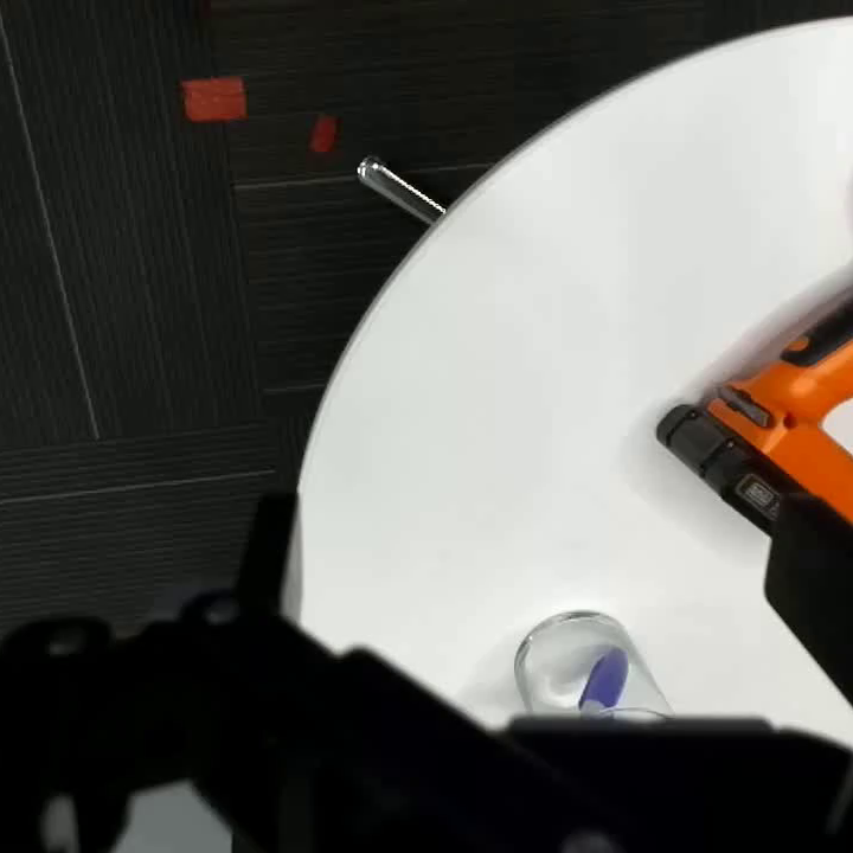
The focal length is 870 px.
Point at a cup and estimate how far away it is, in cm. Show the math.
Pixel: (549, 666)
Opposite edges: (514, 660), (648, 668)
Span in pixels = sqrt((648 - 514)^2 + (668 - 660)^2) = 134 px
True span ≈ 8.0 cm
Distance = focal length * true span / span in pixels = 870 * 8.0 / 134 = 51.9 cm
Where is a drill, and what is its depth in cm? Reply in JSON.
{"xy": [835, 366], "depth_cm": 42.5}
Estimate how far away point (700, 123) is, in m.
0.418
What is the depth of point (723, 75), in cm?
41.0
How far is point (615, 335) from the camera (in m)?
0.464
